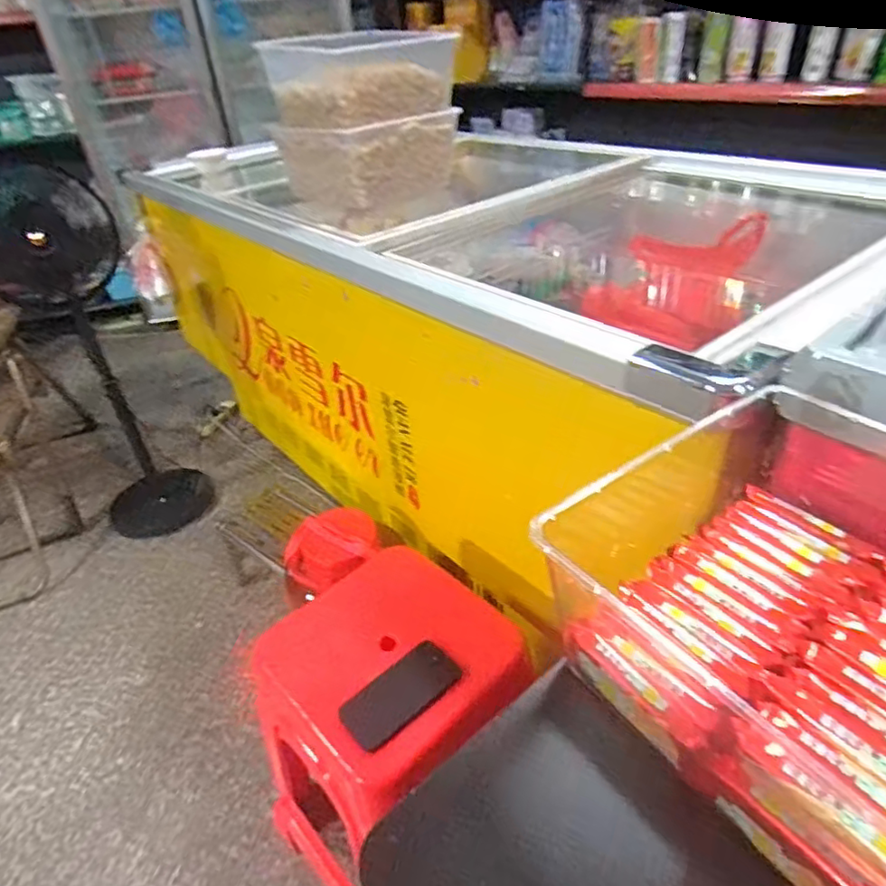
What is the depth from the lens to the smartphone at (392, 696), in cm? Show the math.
Edges: (350, 737), (451, 657)
True size across the view ~ 15.5 cm
Apparent size = sqrt((451 - 350)**2 + (737 - 657)**2) = 129 px
Focal length ~ 600 px
Distance = focal length * true size / apparent size = 600 * 15.5 / 129 = 72.1 cm
